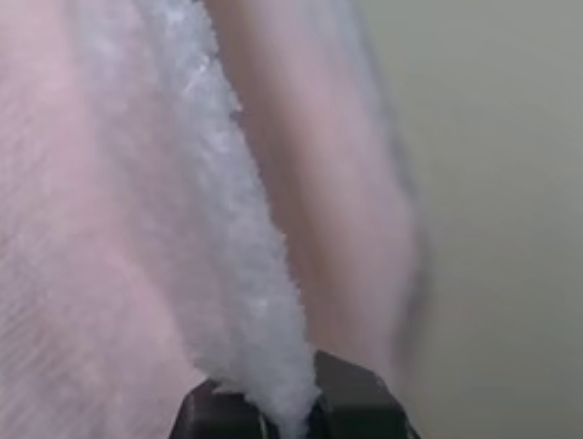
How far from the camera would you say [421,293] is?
0.170 m

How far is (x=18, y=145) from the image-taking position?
110 mm

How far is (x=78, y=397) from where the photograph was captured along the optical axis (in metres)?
0.097

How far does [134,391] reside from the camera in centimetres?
9.8

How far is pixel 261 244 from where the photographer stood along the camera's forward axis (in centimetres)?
8.9

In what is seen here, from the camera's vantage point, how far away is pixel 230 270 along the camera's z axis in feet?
0.295

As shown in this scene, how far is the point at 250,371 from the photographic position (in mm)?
79

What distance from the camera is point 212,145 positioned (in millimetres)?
97

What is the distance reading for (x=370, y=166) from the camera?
0.499 ft
